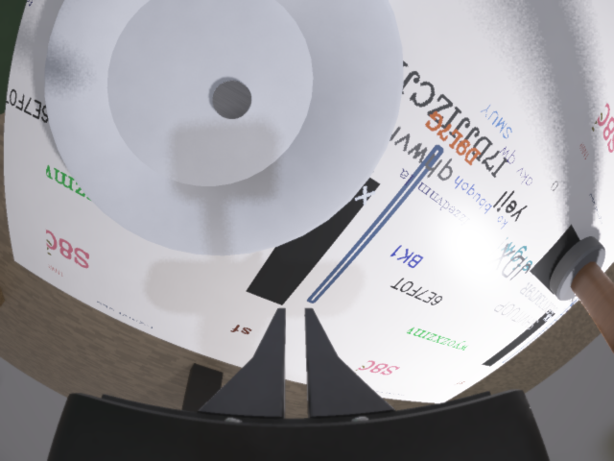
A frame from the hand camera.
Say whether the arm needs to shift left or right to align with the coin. left
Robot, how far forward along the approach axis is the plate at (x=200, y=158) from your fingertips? 3.6 in
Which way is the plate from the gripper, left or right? left
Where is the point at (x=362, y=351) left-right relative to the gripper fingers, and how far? 2.8 in to the right
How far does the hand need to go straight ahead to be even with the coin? 3.5 in
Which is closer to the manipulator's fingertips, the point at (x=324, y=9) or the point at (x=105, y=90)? the point at (x=324, y=9)
